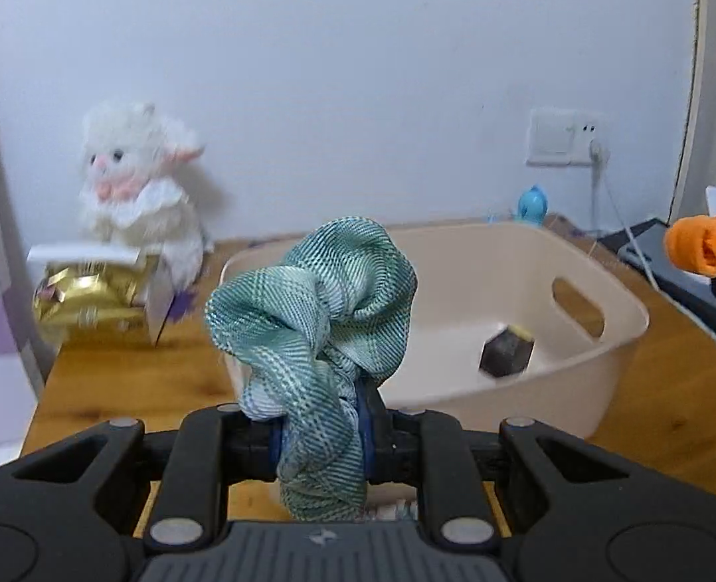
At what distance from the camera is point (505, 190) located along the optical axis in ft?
2.52

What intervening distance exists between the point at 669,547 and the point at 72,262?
1.764ft

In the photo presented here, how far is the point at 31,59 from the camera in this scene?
0.49m

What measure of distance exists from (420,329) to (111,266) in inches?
12.78

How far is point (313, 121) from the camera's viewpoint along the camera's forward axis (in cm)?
64.3

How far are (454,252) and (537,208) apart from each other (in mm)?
309

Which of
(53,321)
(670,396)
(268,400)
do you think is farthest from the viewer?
(53,321)

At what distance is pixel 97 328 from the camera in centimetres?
45.9

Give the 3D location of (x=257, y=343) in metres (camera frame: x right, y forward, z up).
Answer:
(-0.023, 0.111, -0.012)

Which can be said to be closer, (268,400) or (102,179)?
(268,400)

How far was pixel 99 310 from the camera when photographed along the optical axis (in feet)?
1.50

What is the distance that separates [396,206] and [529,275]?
0.31m

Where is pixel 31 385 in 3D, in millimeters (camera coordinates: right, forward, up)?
(-471, 601, -144)

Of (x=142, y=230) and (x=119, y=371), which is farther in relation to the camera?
(x=142, y=230)

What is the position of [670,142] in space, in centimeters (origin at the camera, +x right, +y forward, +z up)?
(62.1, 80.7, 28.1)

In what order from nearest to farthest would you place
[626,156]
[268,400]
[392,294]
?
[268,400]
[392,294]
[626,156]

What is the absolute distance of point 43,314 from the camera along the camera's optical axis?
44.6 cm

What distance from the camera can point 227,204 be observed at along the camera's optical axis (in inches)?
26.52

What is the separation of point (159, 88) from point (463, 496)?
0.64 meters

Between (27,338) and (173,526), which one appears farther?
(27,338)

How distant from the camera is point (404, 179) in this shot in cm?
71.9

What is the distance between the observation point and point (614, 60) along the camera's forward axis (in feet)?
2.28

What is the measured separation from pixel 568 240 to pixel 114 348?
0.64 m
